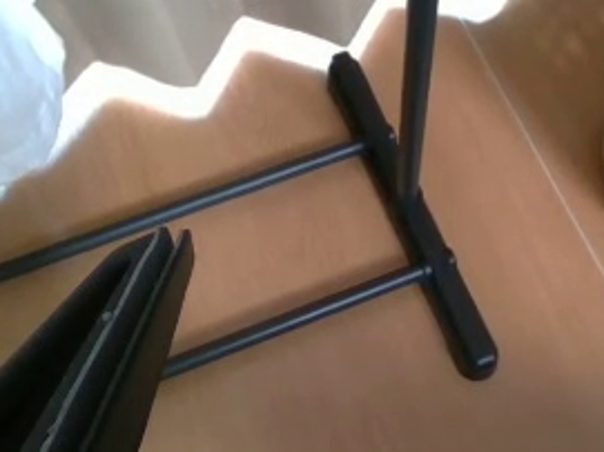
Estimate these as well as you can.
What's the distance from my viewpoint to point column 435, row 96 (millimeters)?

895 mm

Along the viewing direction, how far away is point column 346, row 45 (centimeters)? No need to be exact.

91 cm

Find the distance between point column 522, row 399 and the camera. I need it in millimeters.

719 mm

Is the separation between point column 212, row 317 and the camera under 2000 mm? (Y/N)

Y

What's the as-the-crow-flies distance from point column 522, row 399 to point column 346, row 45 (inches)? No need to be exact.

19 in

